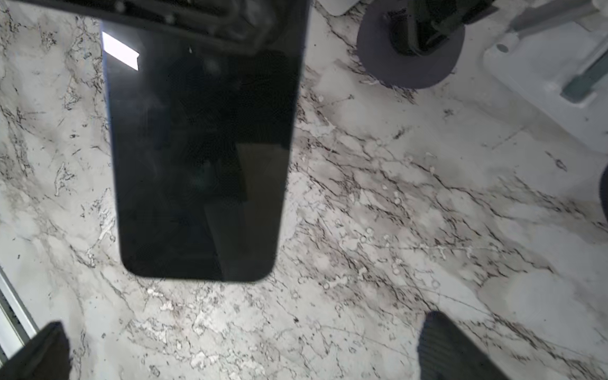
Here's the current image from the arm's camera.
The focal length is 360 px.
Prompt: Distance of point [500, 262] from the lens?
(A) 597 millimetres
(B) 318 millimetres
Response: (B) 318 millimetres

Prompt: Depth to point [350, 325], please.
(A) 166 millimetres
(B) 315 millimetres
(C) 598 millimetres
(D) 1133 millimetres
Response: (B) 315 millimetres

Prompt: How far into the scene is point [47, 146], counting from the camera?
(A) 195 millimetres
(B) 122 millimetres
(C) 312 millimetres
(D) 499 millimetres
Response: (C) 312 millimetres

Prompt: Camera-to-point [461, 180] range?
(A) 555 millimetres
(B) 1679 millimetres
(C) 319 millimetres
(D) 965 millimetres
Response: (C) 319 millimetres

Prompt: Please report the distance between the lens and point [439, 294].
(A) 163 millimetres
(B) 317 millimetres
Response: (B) 317 millimetres

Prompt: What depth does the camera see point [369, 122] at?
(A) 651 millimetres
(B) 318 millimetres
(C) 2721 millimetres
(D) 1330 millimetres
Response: (B) 318 millimetres

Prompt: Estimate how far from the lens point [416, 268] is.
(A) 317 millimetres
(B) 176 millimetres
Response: (A) 317 millimetres

